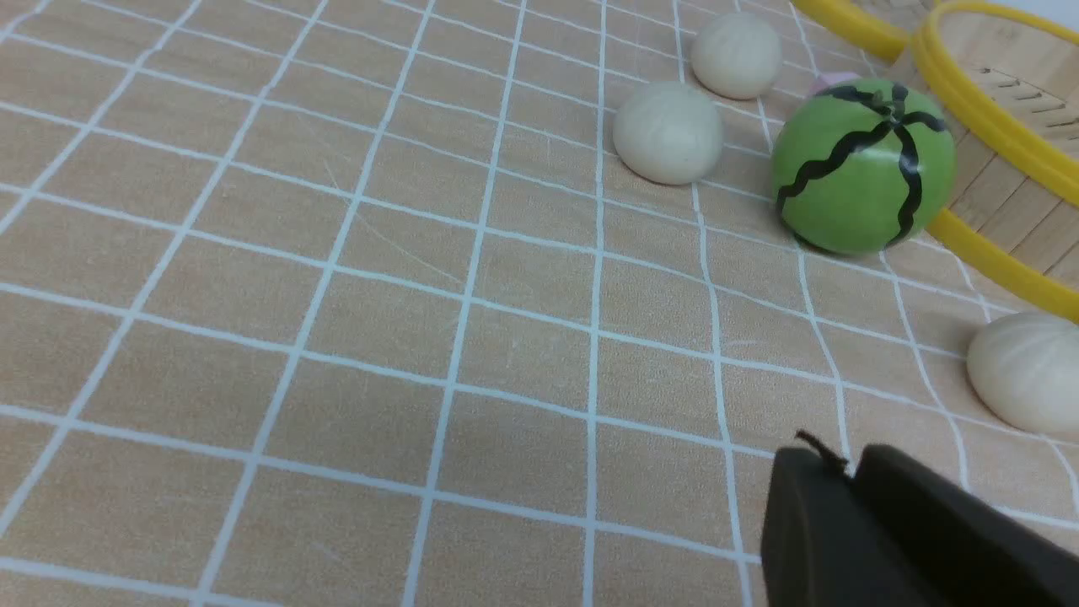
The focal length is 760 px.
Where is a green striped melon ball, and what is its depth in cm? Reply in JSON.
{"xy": [863, 158], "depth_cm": 30.4}
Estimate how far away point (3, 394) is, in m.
0.199
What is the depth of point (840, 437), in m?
0.274
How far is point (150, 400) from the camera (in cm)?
21.0
